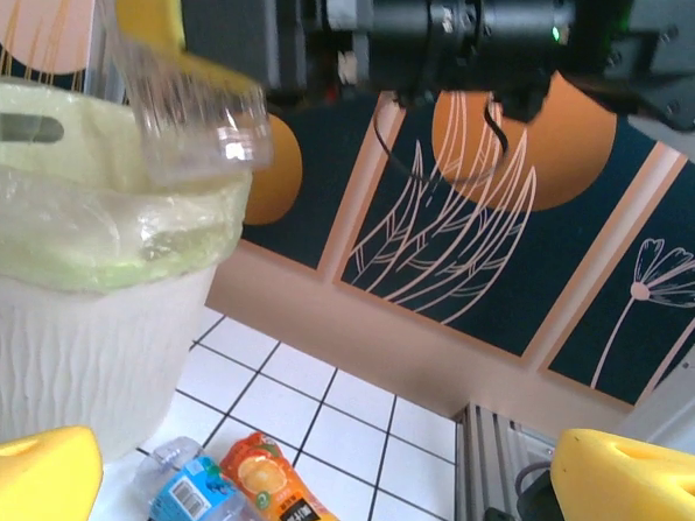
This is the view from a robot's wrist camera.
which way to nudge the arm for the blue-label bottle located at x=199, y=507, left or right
left
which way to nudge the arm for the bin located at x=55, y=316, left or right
left
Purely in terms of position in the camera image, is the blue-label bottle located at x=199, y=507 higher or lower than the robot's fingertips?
lower
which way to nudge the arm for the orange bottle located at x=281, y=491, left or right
left
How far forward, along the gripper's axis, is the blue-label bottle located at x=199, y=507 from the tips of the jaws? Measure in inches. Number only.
7.4
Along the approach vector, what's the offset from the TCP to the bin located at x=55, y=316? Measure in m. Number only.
0.217
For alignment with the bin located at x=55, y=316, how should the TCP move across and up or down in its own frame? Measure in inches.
left by 7.7, then down by 3.9
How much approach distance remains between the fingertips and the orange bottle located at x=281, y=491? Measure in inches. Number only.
9.1
